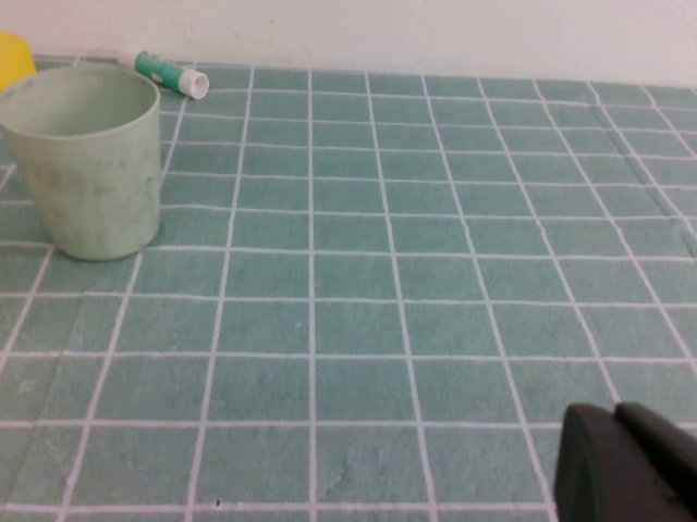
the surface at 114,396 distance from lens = 285 mm
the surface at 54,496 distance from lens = 249 mm
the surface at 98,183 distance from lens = 317 mm
